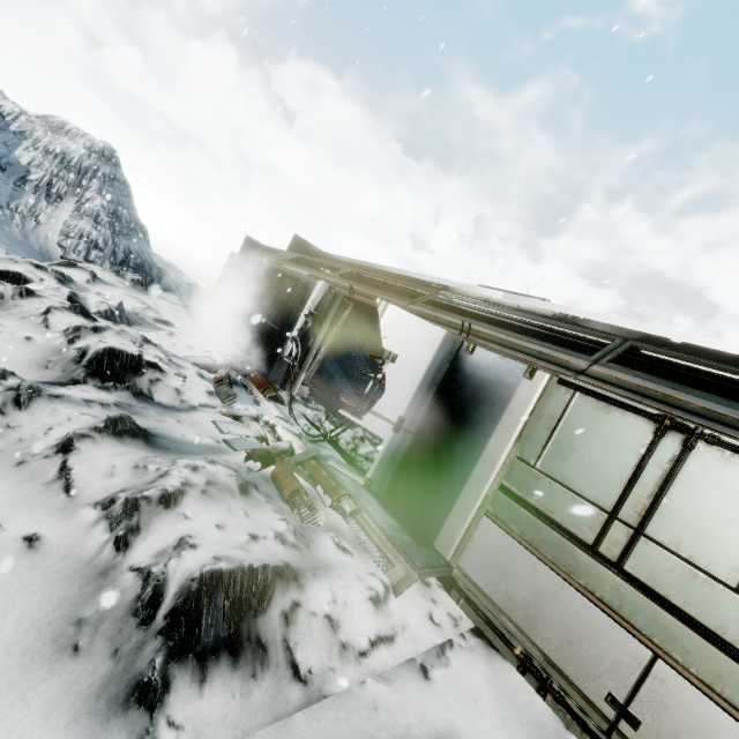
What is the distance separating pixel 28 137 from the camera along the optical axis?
1502 cm

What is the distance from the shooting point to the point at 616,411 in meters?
3.75

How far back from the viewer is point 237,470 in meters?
4.64

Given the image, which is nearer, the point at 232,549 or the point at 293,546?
the point at 232,549

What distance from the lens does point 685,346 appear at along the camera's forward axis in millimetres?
5754

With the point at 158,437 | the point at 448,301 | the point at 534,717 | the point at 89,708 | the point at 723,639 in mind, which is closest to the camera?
the point at 89,708

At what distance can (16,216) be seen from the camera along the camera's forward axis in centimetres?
1305

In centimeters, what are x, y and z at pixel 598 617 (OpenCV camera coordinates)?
(209, 225, 336)

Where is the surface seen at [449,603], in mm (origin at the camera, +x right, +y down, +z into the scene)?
(930, 2709, 4281)

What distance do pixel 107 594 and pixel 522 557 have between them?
3786 mm

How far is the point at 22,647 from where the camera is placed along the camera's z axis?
2.36 m

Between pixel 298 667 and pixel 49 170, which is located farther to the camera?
pixel 49 170

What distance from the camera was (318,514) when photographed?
4738 millimetres

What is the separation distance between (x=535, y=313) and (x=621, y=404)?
418cm

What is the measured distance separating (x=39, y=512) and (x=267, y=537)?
1.91m

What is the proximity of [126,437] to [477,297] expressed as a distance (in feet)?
24.5

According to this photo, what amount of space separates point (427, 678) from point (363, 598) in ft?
2.75

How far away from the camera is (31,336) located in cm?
625

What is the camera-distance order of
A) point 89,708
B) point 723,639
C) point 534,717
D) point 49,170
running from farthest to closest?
point 49,170
point 534,717
point 723,639
point 89,708

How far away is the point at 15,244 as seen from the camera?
12227 mm

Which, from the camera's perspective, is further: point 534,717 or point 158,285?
point 158,285

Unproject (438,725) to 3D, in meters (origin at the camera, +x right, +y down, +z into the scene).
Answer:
(0.54, 2.78, 2.88)

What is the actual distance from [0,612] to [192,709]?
1.44m
